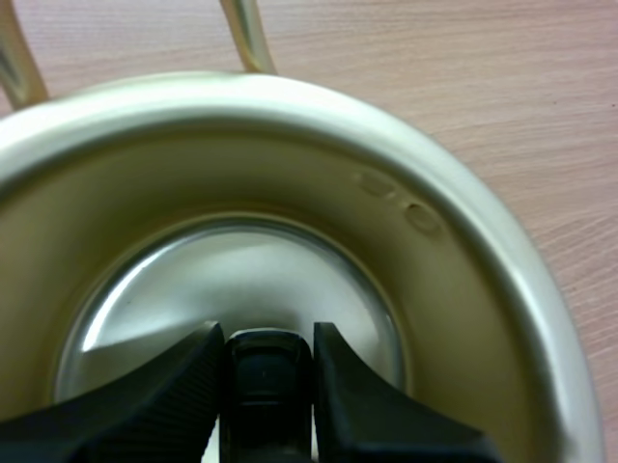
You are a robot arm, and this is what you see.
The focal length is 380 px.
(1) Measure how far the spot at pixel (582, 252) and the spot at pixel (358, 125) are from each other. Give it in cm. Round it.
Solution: The distance is about 14 centimeters.
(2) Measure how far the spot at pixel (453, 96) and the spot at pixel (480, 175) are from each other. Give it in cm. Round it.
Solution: The distance is about 4 centimeters.
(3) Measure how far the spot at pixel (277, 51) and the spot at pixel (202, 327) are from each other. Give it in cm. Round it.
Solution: The distance is about 12 centimeters.
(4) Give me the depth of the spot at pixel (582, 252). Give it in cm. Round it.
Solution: The spot at pixel (582, 252) sits about 17 centimeters away.
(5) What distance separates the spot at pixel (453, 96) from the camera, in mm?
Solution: Roughly 168 millimeters from the viewpoint.
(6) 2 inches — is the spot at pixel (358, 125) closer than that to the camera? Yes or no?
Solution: no
